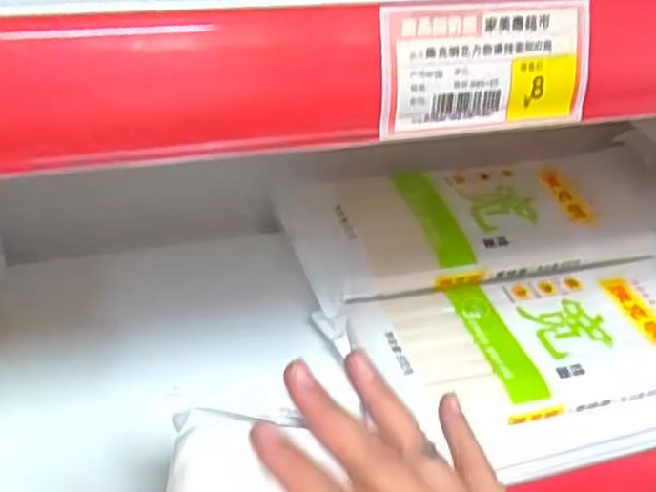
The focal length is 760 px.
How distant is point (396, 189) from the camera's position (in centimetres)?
58.7

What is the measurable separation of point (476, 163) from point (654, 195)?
14.8 centimetres

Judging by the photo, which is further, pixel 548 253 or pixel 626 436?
pixel 548 253

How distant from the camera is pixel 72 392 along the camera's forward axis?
18.80 inches

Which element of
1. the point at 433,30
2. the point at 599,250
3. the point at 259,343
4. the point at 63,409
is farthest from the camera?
the point at 599,250

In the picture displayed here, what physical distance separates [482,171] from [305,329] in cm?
20.7

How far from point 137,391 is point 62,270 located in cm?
13.5

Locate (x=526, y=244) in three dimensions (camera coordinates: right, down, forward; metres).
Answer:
(0.149, -0.001, 0.566)

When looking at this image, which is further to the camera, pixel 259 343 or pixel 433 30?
pixel 259 343

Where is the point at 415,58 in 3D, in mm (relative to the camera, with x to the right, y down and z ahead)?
(27, -58, 236)

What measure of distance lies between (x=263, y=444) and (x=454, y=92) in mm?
152

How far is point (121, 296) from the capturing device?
572 mm

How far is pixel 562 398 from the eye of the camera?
487 millimetres

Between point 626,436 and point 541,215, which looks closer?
point 626,436

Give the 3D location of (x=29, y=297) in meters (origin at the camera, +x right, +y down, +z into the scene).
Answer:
(-0.216, 0.037, 0.543)

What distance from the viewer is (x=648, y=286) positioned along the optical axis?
1.890 feet

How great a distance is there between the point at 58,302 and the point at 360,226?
0.750ft

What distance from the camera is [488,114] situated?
252 millimetres

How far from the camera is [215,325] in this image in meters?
0.551

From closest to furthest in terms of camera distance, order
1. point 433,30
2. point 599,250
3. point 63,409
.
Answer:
point 433,30 → point 63,409 → point 599,250

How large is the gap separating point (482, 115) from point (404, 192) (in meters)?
0.334

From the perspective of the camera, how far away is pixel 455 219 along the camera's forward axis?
1.869 feet

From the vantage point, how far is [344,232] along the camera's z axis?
55.3cm
